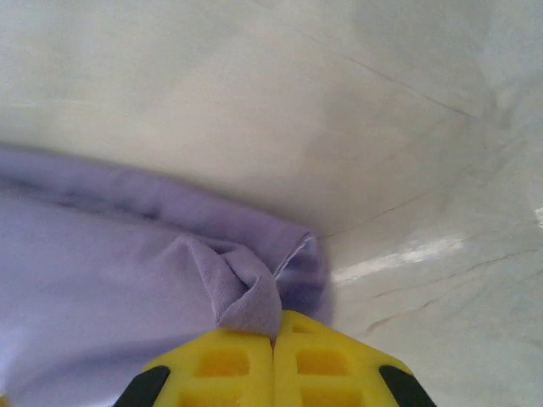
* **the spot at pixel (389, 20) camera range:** 0.075 meters.
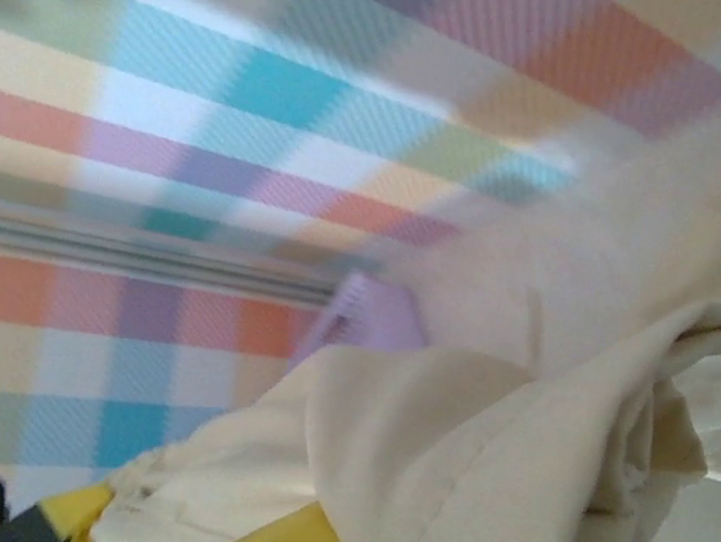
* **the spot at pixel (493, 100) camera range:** 0.488 meters.
